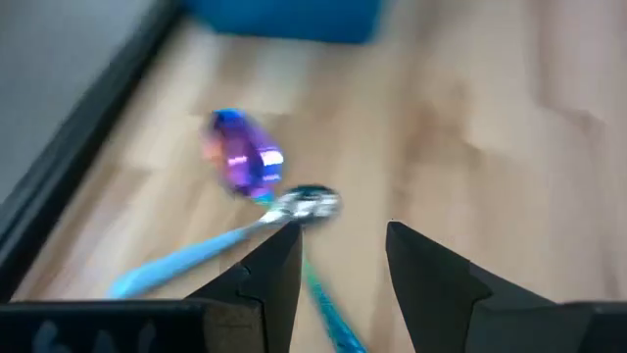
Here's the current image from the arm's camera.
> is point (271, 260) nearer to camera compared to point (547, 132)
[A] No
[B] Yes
B
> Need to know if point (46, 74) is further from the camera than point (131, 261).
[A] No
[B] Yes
B
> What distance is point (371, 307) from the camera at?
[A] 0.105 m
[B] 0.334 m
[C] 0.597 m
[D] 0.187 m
D
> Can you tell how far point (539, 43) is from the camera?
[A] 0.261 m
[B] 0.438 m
A
